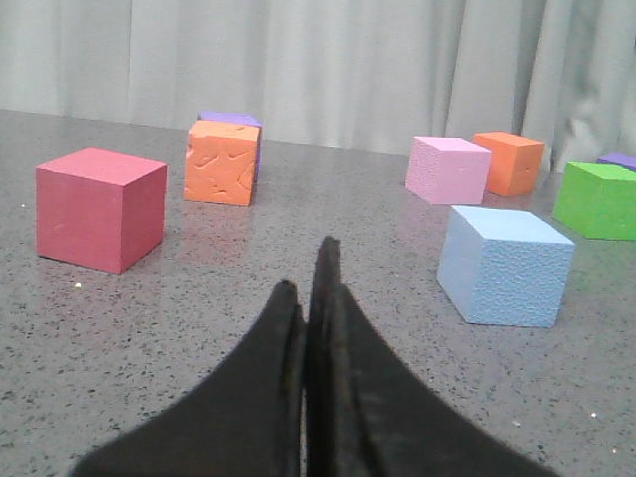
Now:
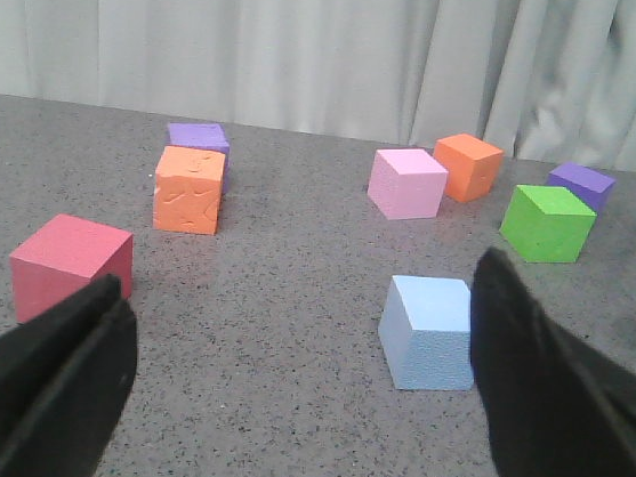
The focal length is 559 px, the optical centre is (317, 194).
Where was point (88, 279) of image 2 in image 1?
[121, 186]
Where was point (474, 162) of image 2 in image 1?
[517, 149]
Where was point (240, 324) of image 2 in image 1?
[283, 267]
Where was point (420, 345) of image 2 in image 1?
[494, 260]
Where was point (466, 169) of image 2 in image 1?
[509, 158]
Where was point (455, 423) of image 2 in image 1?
[542, 353]
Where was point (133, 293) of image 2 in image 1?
[164, 241]
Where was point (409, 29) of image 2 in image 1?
[435, 38]
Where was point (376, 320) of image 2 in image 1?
[433, 271]
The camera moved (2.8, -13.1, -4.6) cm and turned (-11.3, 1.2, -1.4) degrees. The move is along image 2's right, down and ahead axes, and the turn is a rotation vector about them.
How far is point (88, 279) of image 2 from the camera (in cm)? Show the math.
In image 1: (121, 186)
Lens distortion: small
Without the rotation = (121, 186) rotated by (11.3, -1.2, 1.4) degrees = (105, 68)
Parallax in y = 68 − 279 = -211 px
Pixels from centre = 68 − 194 = -126 px
Depth = (focal length × move down − pixels from centre × move ahead) ÷ parallax = (559 × (-13.1) − (-126) × (-4.6)) ÷ (-211) = (-7322.9 − 579.6) ÷ (-211) = -7902.5 ÷ (-211) = 37.5 cm
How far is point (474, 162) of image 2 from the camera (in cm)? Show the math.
In image 1: (517, 149)
Lens distortion: small
Without the rotation = (517, 149) rotated by (11.3, -1.2, 1.4) degrees = (513, 41)
Parallax in y = 41 − 162 = -121 px
Pixels from centre = 41 − 194 = -153 px
Depth = (focal length × move down − pixels from centre × move ahead) ÷ parallax = (559 × (-13.1) − (-153) × (-4.6)) ÷ (-121) = (-7322.9 − 703.8) ÷ (-121) = -8026.7 ÷ (-121) = 66.3 cm
